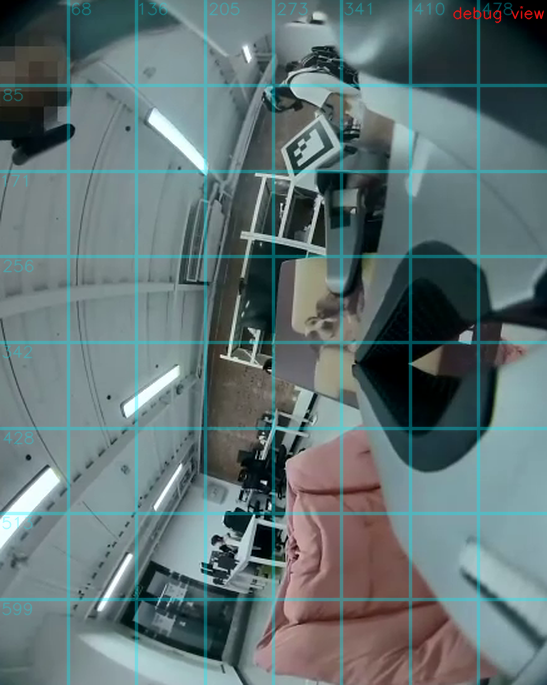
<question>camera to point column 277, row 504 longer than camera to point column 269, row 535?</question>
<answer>yep</answer>
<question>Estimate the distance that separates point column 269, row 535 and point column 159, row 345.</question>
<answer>about 3.65 meters</answer>
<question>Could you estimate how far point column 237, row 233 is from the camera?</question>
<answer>about 3.50 meters</answer>
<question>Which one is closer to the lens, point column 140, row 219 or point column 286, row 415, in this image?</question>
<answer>point column 140, row 219</answer>
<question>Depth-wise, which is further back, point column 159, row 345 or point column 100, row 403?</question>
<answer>point column 159, row 345</answer>
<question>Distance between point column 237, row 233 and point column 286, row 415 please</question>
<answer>about 4.00 meters</answer>
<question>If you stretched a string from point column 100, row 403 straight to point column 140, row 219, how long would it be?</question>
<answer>about 2.36 meters</answer>
